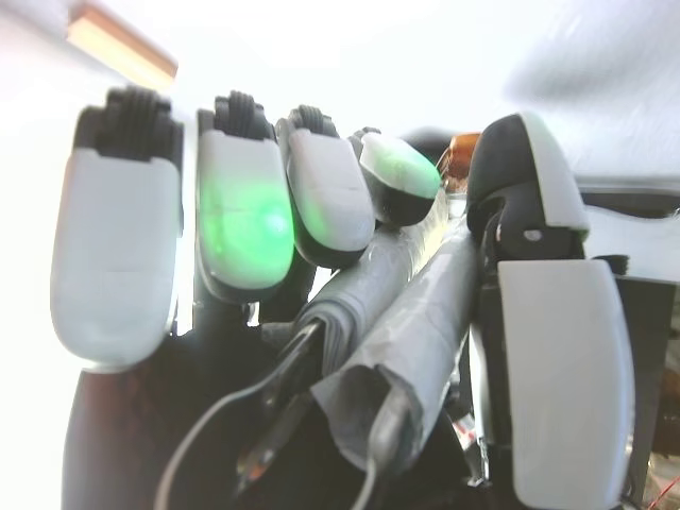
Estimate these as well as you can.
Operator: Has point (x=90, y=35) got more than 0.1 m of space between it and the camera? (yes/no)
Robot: Yes
